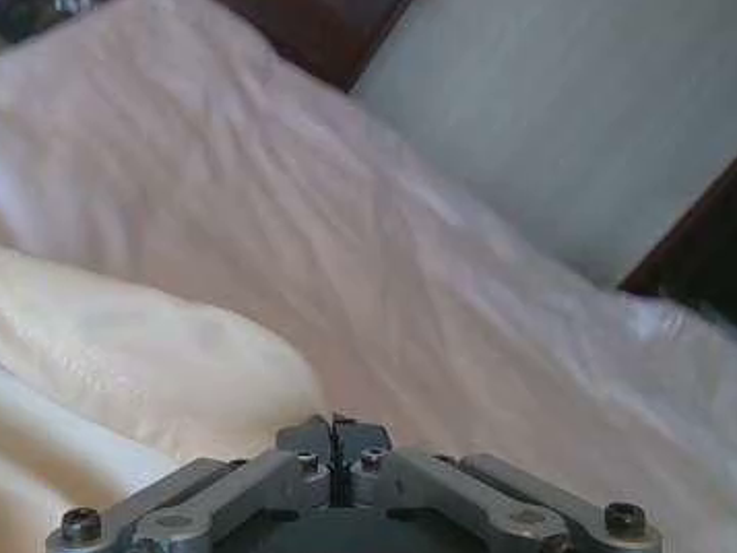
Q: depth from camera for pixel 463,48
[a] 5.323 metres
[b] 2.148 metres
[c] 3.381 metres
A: [c] 3.381 metres
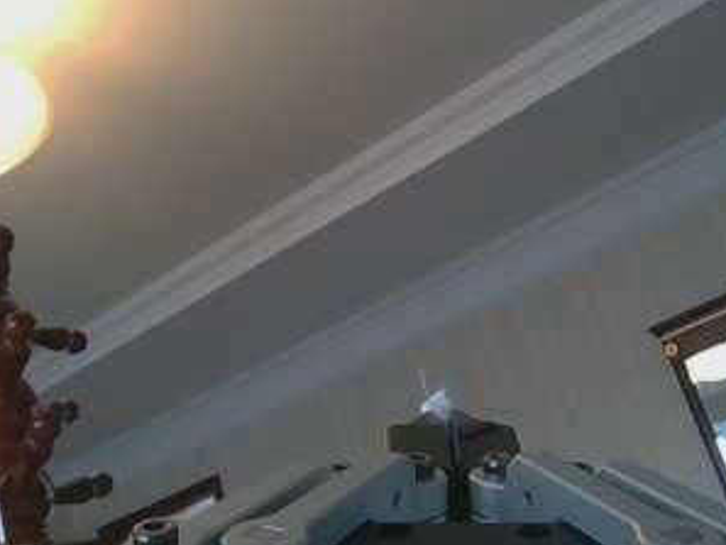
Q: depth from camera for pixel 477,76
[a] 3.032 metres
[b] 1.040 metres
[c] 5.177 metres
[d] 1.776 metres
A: [a] 3.032 metres
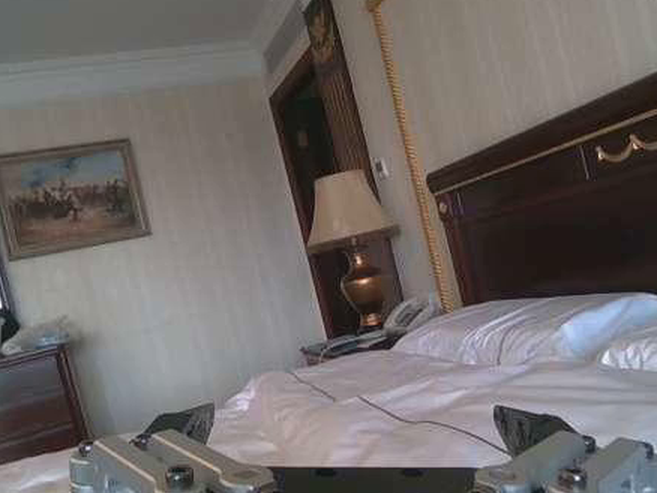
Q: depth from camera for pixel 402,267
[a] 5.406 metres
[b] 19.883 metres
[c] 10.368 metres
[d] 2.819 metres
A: [d] 2.819 metres
